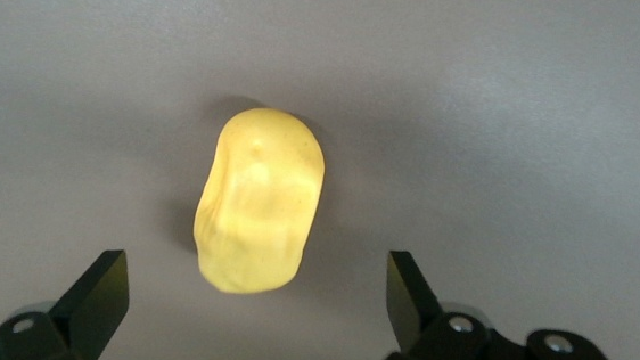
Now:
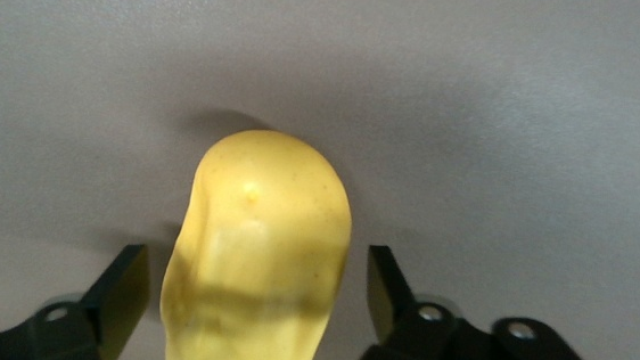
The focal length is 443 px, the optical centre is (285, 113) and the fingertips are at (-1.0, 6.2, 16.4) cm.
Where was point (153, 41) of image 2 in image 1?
[188, 48]
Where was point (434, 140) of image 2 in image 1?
[388, 118]
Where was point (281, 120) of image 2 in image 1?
[279, 103]
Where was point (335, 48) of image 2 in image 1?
[315, 52]
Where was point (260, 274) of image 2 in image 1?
[263, 198]
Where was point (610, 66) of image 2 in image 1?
[513, 65]
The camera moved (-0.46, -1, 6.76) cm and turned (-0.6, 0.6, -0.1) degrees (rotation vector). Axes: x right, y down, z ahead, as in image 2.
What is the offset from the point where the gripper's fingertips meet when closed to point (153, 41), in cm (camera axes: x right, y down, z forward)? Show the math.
In image 1: (188, 48)
Lens distortion: small
With the camera's turn undone = (188, 48) rotated by (0.6, -0.6, 0.1) degrees = (183, 43)
Disparity in x = 183 - 153 = 30 px
Pixels from centre = 183 - 285 = -102 px
Depth = (focal length * move right - pixels from centre * move ahead) / disparity = (443 * (-0.46) - (-102) * 6.76) / 30 = (-203.78 - (-689.52)) / 30 = 485.74 / 30 = 16.2 cm
Right of the camera = (x - centre x) * depth / focal length = (153 - 285) * 16.2 / 443 = -4.8 cm
Down from the camera = (y - centre y) * depth / focal length = (41 - 113) * 16.2 / 443 = -2.6 cm
Offset = (right, down, depth) - fingertips = (-4.8, -2.6, 16.2) - (-1.0, 6.2, 16.4) = (-3.8, -8.8, -0.2) cm
If I closed now, would that point be between the fingertips? no
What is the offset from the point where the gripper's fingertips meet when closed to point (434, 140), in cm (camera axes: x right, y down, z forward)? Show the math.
In image 1: (388, 118)
Lens distortion: small
With the camera's turn undone = (388, 118) rotated by (0.6, -0.6, 0.1) degrees = (383, 114)
Disparity in x = 383 - 434 = -51 px
Pixels from centre = 383 - 285 = 98 px
Depth = (focal length * move right - pixels from centre * move ahead) / disparity = (443 * (-0.46) - 98 * 6.76) / (-51) = (-203.78 - 662.48) / (-51) = -866.26 / (-51) = 17.0 cm
Right of the camera = (x - centre x) * depth / focal length = (434 - 285) * 17.0 / 443 = 5.7 cm
Down from the camera = (y - centre y) * depth / focal length = (140 - 113) * 17.0 / 443 = 1.0 cm
Offset = (right, down, depth) - fingertips = (5.7, 1.0, 17.0) - (-1.0, 6.2, 16.4) = (6.7, -5.2, 0.6) cm
If I closed now, would that point be between the fingertips? no
